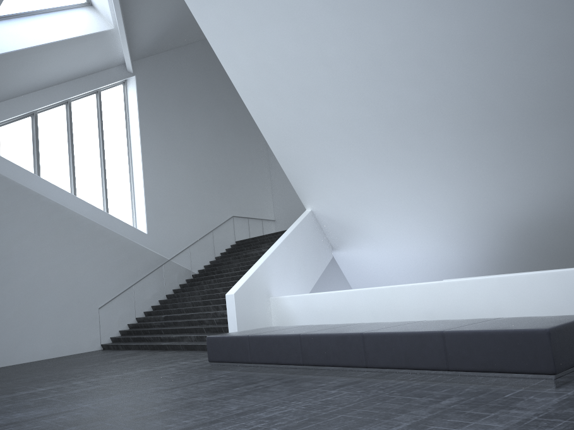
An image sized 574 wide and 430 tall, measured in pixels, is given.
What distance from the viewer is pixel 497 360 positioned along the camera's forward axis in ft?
19.0

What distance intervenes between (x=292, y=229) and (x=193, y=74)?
33.9 ft

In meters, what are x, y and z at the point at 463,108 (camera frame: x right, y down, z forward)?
(3.42, -2.06, 10.92)

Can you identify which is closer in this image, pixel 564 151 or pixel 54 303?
pixel 564 151

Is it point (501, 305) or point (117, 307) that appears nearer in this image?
point (501, 305)

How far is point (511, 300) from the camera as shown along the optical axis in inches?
375

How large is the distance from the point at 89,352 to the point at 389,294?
9599 millimetres

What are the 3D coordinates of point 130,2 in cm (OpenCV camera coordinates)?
(-471, -639, 1683)

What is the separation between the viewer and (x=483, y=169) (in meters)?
12.0

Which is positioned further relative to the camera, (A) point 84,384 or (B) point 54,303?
(B) point 54,303

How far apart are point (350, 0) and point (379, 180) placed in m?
5.35

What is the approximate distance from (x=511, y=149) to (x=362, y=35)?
12.0 feet

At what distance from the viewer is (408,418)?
4.77 m

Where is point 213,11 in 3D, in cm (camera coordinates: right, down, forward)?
(-166, -457, 1257)

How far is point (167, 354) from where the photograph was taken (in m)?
13.3

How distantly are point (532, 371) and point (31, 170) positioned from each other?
1542cm

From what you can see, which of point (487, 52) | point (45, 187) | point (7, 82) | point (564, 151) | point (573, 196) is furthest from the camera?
point (45, 187)

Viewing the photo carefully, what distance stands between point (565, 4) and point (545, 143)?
2989mm

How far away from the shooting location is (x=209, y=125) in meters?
23.8

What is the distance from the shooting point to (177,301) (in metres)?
18.7

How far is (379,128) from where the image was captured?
12.8 meters

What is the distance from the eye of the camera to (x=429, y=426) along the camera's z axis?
4461mm

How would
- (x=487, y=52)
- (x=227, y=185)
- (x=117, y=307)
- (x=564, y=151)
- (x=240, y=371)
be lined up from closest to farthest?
(x=240, y=371), (x=487, y=52), (x=564, y=151), (x=117, y=307), (x=227, y=185)
